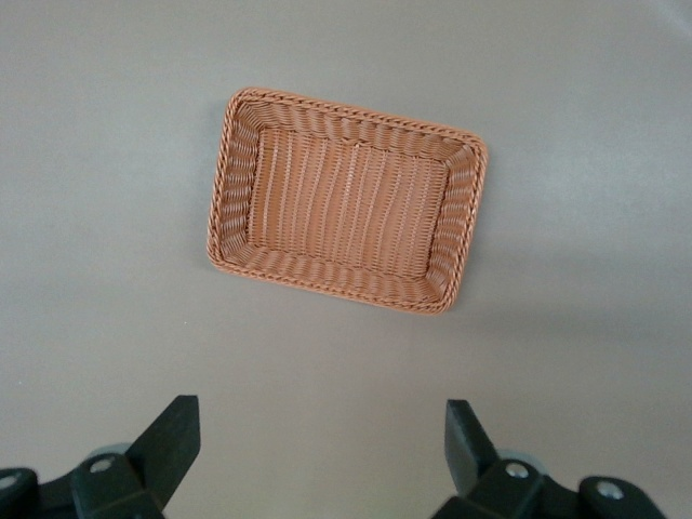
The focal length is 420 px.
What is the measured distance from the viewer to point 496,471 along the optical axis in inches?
4.23

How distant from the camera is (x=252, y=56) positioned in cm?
58.3

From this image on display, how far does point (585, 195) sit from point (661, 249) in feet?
0.454

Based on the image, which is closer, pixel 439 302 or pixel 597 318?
pixel 439 302

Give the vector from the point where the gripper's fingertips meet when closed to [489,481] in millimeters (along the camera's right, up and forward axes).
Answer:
(45, 8, -61)

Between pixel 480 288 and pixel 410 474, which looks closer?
pixel 480 288

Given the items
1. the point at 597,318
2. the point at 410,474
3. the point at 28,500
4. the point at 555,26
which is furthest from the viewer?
the point at 410,474

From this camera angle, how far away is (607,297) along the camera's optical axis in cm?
61.4

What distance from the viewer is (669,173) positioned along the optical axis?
0.587 meters

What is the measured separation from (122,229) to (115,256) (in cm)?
4.4

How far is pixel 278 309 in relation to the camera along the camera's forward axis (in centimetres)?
63.5

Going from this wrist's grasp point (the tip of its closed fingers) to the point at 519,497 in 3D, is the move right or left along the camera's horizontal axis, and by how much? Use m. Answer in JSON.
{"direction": "right", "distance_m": 0.050}

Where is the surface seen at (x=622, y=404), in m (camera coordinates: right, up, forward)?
(0.418, -0.216, 0.636)

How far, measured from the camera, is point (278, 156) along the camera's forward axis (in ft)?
1.975

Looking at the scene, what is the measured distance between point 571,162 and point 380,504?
0.601 m

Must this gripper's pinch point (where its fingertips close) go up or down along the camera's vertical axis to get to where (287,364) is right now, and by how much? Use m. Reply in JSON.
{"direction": "down", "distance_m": 0.093}

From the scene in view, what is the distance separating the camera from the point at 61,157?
612 mm

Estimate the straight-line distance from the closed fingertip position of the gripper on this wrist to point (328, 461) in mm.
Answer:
563

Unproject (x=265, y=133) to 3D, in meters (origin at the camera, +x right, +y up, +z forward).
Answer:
(-0.120, 0.187, 0.598)

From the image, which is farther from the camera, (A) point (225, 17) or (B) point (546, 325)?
(B) point (546, 325)

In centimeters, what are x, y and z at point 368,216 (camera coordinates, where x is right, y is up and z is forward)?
(2.7, 6.9, 60.9)

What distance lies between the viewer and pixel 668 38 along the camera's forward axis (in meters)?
0.562

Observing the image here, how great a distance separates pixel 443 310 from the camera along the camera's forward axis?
0.568 metres

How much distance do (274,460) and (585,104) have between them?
2.316 feet

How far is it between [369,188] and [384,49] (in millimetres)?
191

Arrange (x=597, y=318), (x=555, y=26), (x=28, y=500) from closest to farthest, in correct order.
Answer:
(x=28, y=500), (x=555, y=26), (x=597, y=318)

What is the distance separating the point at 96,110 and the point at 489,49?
1.848ft
